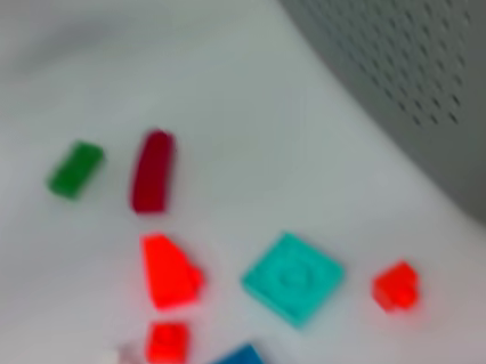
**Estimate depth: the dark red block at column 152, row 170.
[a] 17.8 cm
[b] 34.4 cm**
b

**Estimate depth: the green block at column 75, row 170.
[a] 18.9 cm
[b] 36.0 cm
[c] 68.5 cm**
b

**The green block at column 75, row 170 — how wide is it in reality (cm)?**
1.8 cm

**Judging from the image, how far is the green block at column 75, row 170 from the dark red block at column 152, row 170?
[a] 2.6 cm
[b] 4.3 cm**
b

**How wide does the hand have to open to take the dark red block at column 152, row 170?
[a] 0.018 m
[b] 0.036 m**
a

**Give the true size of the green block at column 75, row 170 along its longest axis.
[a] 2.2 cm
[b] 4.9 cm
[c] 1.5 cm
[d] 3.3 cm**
d

